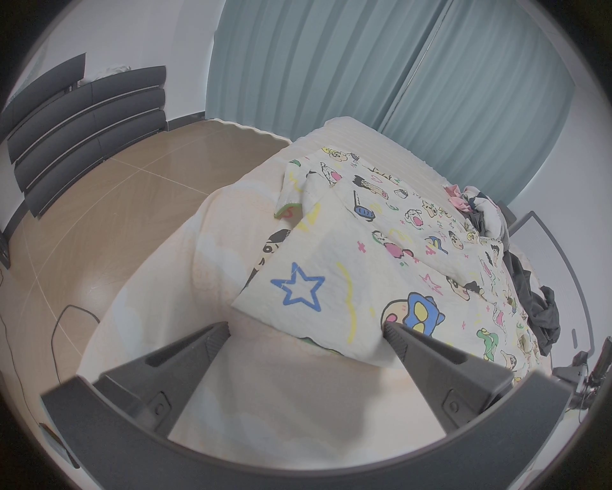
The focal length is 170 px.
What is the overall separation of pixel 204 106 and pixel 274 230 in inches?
80.61

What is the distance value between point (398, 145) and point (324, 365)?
122.9 centimetres

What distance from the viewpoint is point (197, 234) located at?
10.3 cm

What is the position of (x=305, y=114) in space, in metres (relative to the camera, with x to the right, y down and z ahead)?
(-0.002, -1.135, 1.202)

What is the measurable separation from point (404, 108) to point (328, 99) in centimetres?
61.4

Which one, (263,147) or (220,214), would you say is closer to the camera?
(220,214)

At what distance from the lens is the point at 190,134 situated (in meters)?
1.023

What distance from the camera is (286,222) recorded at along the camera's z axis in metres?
0.129

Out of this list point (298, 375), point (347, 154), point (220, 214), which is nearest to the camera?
point (298, 375)

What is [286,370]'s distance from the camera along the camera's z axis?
0.237ft

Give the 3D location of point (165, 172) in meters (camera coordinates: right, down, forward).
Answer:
(-0.769, -0.399, 0.688)

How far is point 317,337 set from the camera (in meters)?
0.079

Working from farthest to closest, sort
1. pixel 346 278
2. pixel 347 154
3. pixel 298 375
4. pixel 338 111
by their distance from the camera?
1. pixel 338 111
2. pixel 347 154
3. pixel 346 278
4. pixel 298 375

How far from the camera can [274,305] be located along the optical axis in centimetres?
8.1

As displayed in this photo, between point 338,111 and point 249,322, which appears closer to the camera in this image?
point 249,322

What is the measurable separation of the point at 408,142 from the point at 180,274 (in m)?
1.648

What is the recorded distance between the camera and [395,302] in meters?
0.096

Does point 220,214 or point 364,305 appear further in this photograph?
point 220,214

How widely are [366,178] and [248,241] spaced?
224mm

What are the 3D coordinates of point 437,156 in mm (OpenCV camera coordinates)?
(1159, -781, 1098)

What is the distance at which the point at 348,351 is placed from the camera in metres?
0.078

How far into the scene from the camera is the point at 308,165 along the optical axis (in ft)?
0.665

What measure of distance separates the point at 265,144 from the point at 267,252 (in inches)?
56.71
